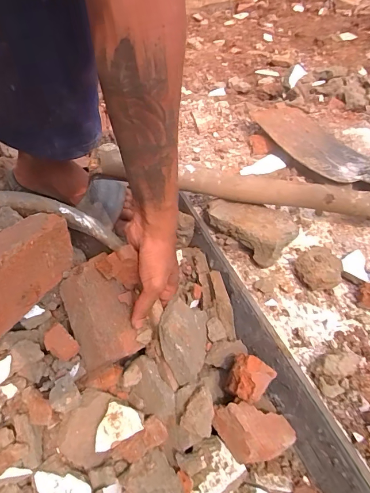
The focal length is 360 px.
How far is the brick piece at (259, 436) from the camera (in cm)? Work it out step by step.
Endpoints: (216, 431), (295, 432)
Real size ~ 8.5 cm
Apparent size = sqrt((295 - 216)**2 + (432 - 431)**2) = 79 px
Distance from the camera = focal length * real size / apparent size = 360 * 8.5 / 79 = 38.7 cm
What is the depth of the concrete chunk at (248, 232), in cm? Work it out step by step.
Endpoints: (211, 201), (279, 257)
Real size ~ 12.2 cm
Apparent size = sqrt((279 - 211)**2 + (257 - 201)**2) = 88 px
Distance from the camera = focal length * real size / apparent size = 360 * 12.2 / 88 = 49.9 cm
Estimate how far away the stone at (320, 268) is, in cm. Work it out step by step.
Endpoints: (293, 268), (342, 268)
Real size ~ 6.3 cm
Apparent size = 342 - 293 = 49 px
Distance from the camera = focal length * real size / apparent size = 360 * 6.3 / 49 = 46.3 cm
